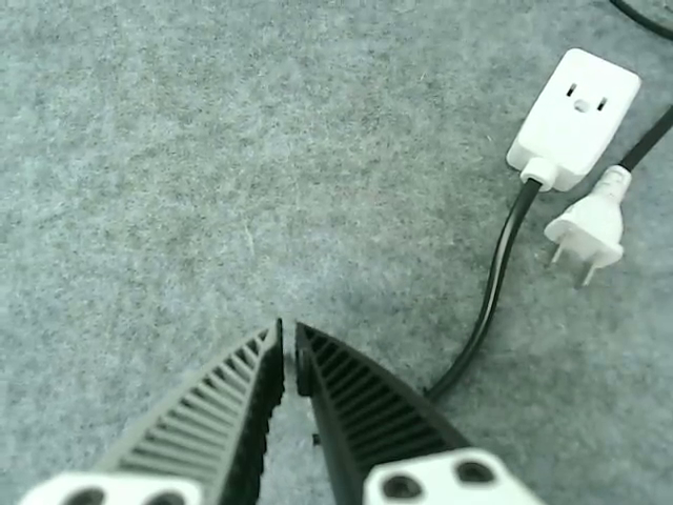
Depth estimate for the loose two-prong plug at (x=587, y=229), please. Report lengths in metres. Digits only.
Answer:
0.168
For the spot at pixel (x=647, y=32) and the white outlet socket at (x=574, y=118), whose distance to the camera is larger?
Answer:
spot at pixel (x=647, y=32)
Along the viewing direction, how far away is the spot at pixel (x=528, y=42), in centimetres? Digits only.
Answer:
20.9
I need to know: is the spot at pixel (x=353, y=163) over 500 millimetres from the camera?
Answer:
Nope
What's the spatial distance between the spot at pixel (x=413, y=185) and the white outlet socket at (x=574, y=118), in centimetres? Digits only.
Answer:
6.2
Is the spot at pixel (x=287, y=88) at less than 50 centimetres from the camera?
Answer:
Yep
